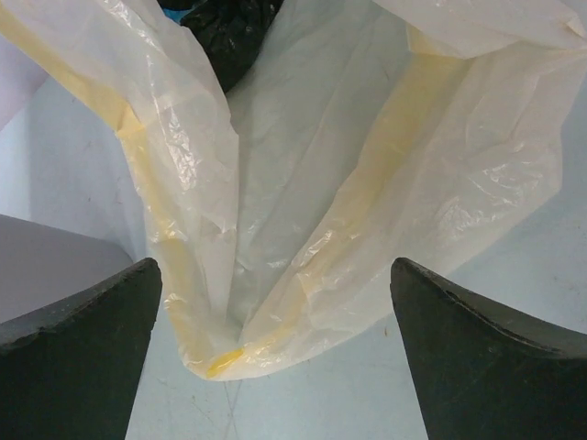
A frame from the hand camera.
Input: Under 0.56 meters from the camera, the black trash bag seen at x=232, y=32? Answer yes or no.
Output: yes
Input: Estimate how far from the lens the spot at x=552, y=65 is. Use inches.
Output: 7.1 inches
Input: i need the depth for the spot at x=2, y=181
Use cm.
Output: 57.6 centimeters
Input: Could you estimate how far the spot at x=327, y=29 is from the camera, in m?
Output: 0.286 meters
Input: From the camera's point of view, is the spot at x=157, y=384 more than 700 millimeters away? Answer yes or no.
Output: no
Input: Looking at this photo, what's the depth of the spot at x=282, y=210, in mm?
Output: 271 millimeters
